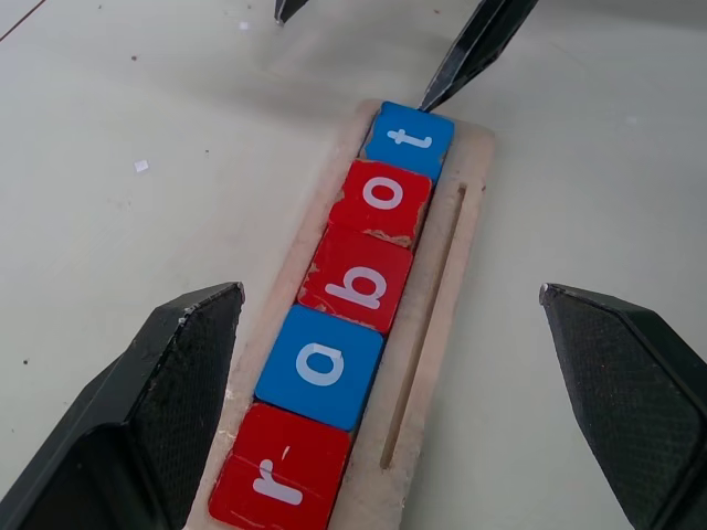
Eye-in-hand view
Input: Compare the depth of the point at column 496, row 182 and the point at column 229, row 304; which is closer to the camera? Tell me briefly.
Output: It's the point at column 229, row 304.
Input: Compare the depth of the point at column 472, row 426 and the point at column 124, row 237; which is closer to the camera? Tell me briefly.
Output: Looks like the point at column 472, row 426.
Input: Which one is deeper in the image, the point at column 393, row 341 or the point at column 208, row 152? Tell me briefly.
Output: My answer is the point at column 208, row 152.
Input: What's the distance to the point at column 215, row 422 from the camera position? Tell me briefly.
Output: The point at column 215, row 422 sits about 3.2 inches away.
Input: Now find how far the point at column 229, row 304 is from the point at column 208, row 152. Tell me briefly.
Output: roughly 4.2 inches
